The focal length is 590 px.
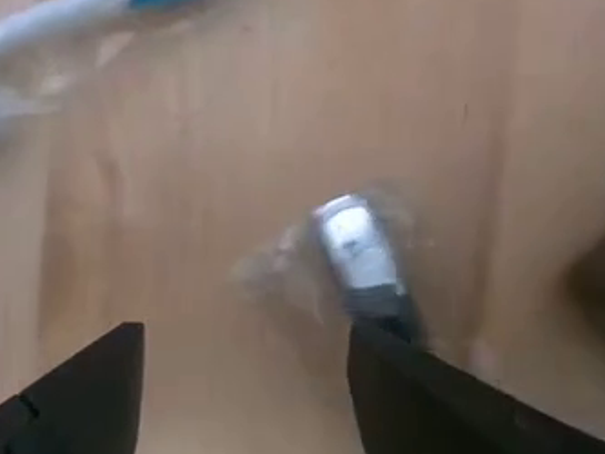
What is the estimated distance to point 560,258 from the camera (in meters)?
0.13

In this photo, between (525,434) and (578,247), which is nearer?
(525,434)

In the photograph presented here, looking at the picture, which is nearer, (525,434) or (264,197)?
(525,434)

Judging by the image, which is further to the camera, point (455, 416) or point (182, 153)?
point (182, 153)

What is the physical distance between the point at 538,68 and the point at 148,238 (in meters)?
0.09

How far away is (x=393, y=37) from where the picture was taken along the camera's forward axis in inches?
4.93

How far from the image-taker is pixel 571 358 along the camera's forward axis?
5.23 inches

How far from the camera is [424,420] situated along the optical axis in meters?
0.08

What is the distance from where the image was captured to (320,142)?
124 millimetres

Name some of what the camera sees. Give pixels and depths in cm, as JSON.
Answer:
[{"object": "wrapped razor", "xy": [362, 260], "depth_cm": 12.5}]

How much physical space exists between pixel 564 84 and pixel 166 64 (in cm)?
8.1

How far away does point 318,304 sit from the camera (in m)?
0.12

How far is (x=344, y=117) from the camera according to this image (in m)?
0.12

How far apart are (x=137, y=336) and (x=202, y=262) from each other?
0.093ft

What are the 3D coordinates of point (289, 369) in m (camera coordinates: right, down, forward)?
(-0.003, 0.030, 0.124)

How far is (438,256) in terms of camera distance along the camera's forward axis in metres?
0.13

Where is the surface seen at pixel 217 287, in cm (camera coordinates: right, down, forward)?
(-1.8, 1.3, 12.1)
